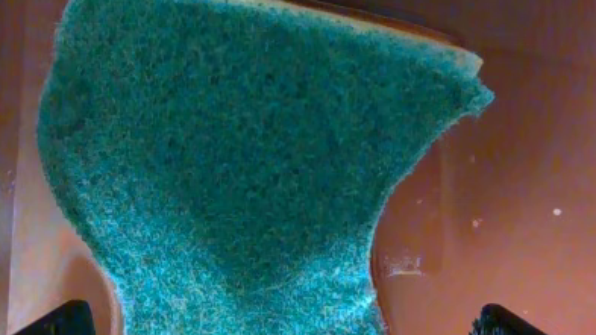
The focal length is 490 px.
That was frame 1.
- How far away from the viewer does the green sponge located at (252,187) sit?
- 9.3 centimetres
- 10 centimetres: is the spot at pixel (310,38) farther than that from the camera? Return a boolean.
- false
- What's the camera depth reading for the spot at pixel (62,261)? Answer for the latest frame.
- 11.2 centimetres
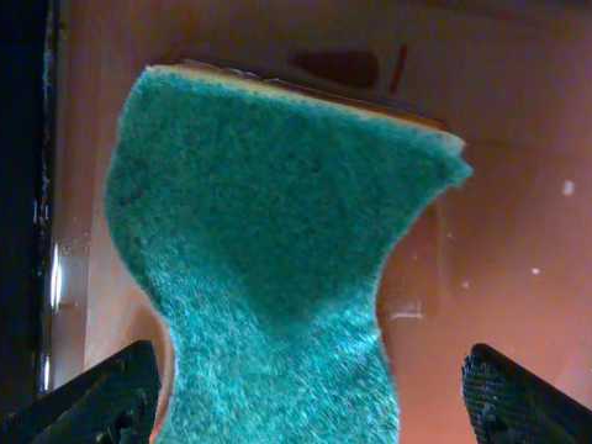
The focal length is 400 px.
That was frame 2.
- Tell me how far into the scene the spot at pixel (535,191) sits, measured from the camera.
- 10.3 centimetres
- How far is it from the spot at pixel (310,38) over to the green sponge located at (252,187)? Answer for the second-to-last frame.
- 2.9 centimetres
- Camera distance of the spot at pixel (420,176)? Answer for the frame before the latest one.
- 10.8 centimetres
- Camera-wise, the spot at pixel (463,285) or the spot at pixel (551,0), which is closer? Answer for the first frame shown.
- the spot at pixel (551,0)
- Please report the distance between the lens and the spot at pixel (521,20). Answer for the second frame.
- 9.0 centimetres
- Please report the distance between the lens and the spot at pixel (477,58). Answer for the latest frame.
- 9.3 centimetres
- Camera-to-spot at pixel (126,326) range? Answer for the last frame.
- 11.6 centimetres
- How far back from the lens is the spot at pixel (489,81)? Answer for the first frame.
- 10.2 centimetres
